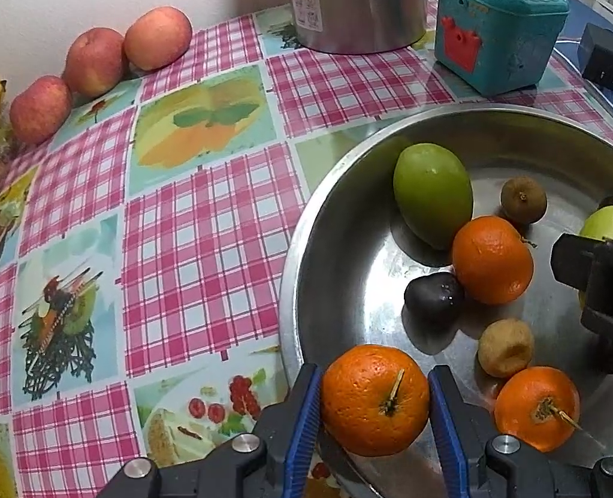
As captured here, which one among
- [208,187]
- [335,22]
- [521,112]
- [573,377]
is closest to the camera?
[573,377]

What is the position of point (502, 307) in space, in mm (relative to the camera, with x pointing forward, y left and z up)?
(158, -94, -28)

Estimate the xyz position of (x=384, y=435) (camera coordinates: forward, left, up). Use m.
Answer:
(0.099, -0.022, -0.057)

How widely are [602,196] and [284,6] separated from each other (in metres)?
0.38

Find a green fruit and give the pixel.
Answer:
[432, 194]

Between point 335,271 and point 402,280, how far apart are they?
3.5 cm

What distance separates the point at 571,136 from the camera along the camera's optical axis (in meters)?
0.17

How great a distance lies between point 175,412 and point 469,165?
20.7cm

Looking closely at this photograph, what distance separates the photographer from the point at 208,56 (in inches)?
12.98

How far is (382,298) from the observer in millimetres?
171

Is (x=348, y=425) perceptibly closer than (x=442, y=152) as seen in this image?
Yes

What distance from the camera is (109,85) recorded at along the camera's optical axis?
0.34m

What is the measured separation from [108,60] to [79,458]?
360mm

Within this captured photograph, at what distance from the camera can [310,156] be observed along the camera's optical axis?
0.23 metres

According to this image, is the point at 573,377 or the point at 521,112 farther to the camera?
the point at 521,112

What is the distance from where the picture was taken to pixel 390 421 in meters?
0.10

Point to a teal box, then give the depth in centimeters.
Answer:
(500, 23), 17.7 centimeters

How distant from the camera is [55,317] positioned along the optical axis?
20.6cm

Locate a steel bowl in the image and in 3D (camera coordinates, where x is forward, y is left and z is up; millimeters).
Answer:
(341, 239), at (172, -16, 4)

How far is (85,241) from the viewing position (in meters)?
0.23

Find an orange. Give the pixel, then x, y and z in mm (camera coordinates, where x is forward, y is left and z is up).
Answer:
(375, 399), at (101, -19, -44)
